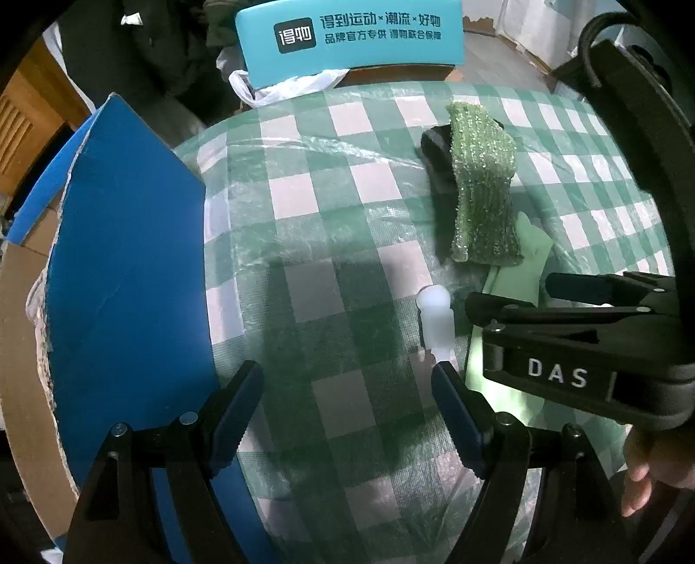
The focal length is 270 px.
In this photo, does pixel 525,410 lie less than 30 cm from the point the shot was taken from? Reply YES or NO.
YES

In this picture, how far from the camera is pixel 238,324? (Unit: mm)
Its depth is about 151 mm.

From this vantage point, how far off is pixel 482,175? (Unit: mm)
130 mm.

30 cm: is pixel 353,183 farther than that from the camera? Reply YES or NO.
NO

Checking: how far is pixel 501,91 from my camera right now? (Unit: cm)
It's 18.7 cm away.

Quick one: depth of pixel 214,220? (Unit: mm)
Around 167 mm.

